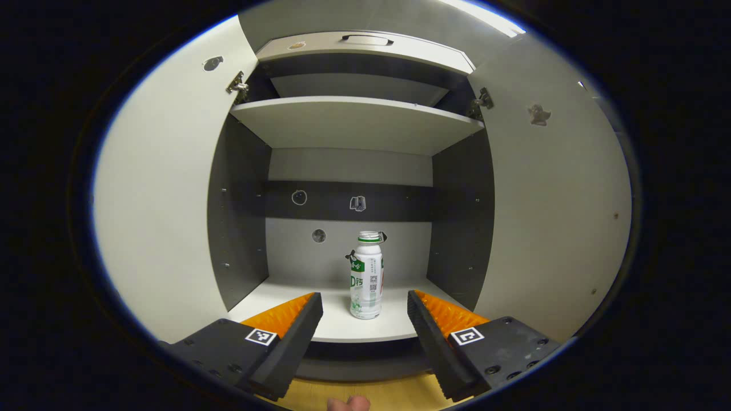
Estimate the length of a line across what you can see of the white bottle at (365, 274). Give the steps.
Physical span ≈ 6.0 cm
Edges: (350, 273), (383, 276)
Apparent span = √((383 − 350)² + (276 − 273)²) = 33 px
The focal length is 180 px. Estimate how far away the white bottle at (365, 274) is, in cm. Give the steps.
Distance = focal length × physical span / apparent span = 180 × 6.0 / 33 = 32.7 cm
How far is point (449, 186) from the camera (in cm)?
43.2
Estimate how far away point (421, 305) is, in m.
0.115
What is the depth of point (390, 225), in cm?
50.6
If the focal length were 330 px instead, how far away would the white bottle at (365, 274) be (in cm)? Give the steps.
Distance = focal length × physical span / apparent span = 330 × 6.0 / 33 = 60.0 cm
